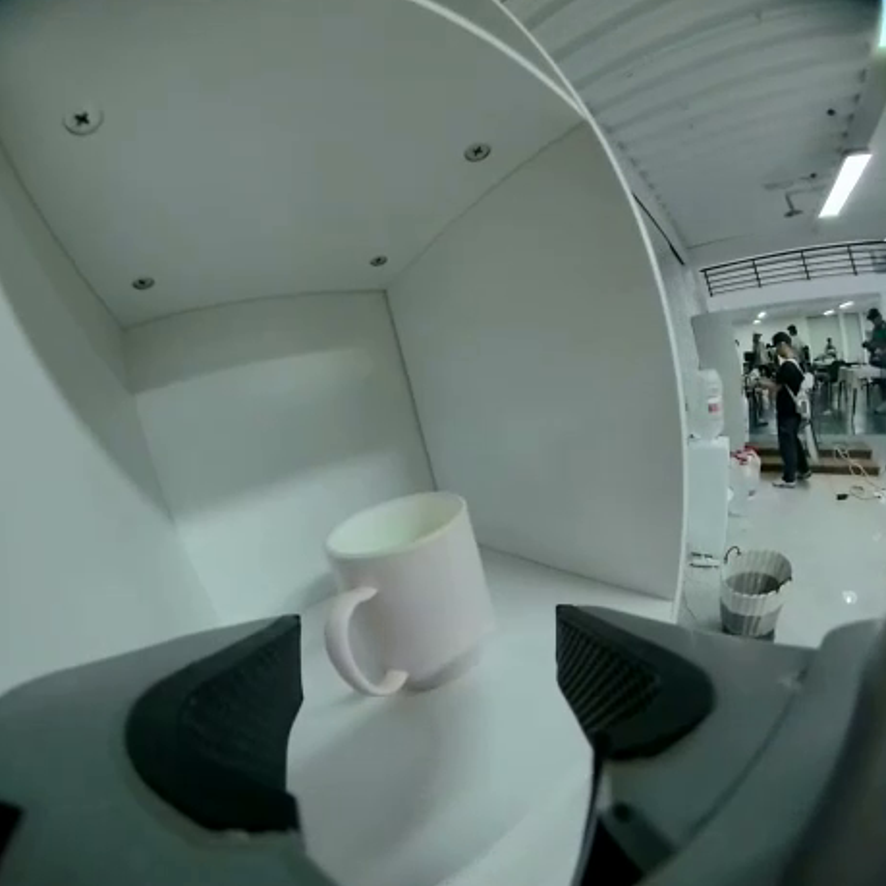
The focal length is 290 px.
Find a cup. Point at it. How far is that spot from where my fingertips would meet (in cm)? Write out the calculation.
Where the fingertips would meet: at (440, 611), depth ≈ 11.0 cm
Cup: at (410, 591), depth ≈ 12.6 cm
Forward = object depth - fingertip depth = 12.6 - 11.0 = 1.6 cm
Right of the fingertips ≈ -1.3 cm
Down from the fingertips ≈ -0.2 cm
Straight-line distance = √(forward² + right² + down²) = √(1.6² + (-1.3)² + (-0.2)²) = 2.1 cm
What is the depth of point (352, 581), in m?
0.129
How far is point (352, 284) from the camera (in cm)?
25.1
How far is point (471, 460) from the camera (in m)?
0.265
